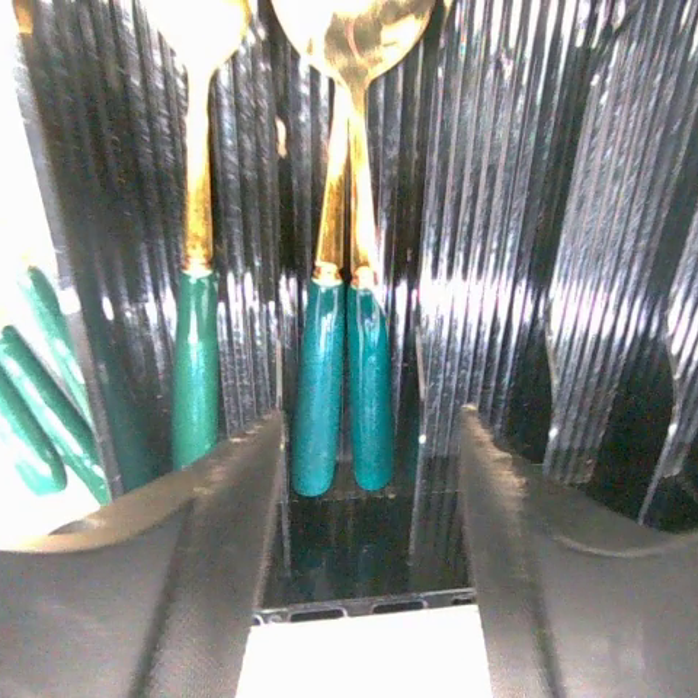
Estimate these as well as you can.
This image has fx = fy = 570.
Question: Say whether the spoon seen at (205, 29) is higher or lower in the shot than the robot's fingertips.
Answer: In the shot, the spoon seen at (205, 29) appears higher than the robot's fingertips.

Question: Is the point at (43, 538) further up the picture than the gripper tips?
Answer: No.

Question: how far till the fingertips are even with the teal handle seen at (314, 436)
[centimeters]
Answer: 1.5 cm.

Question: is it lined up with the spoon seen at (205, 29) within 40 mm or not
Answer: No

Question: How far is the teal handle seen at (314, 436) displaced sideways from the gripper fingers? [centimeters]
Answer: It's 1.9 cm to the left.

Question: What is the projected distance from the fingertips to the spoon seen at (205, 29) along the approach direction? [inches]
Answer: Looks like 2.6 in.

